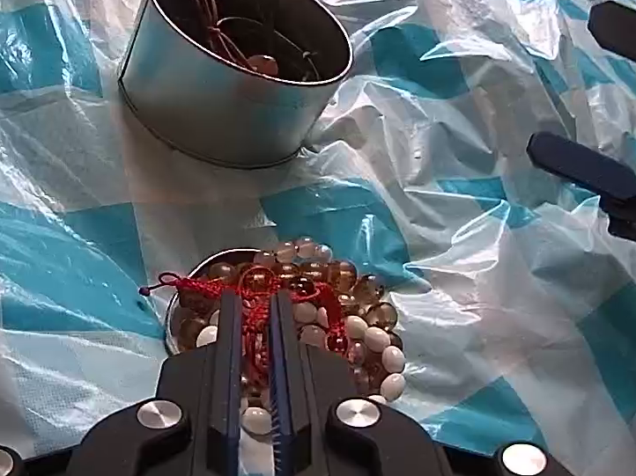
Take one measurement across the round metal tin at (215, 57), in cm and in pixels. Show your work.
True size ≈ 8.7 cm
Opposite edges: (137, 18), (322, 110)
Size in the image = √((322 − 137)² + (110 − 18)²) = 207 px
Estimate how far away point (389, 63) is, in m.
0.32
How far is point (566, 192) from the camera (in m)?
0.30
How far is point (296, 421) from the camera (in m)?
0.08
